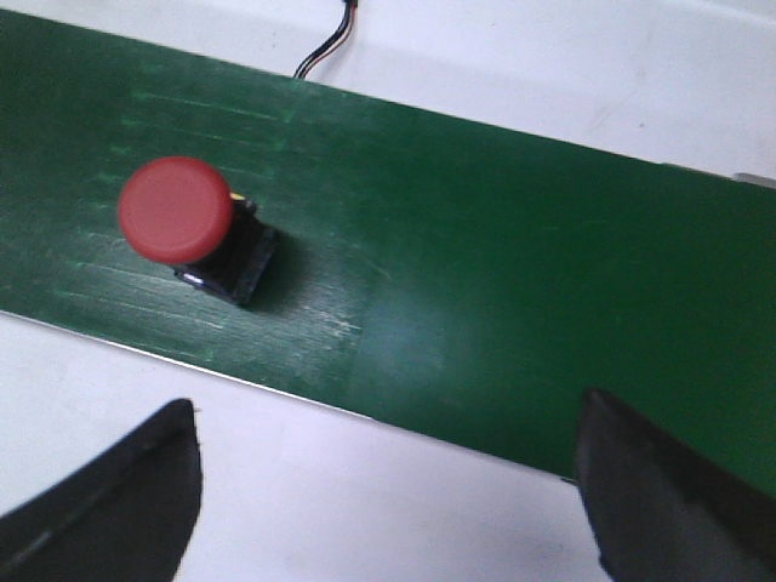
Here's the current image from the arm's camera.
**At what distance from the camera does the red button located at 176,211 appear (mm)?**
194 millimetres

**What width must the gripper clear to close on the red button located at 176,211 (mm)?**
36 millimetres

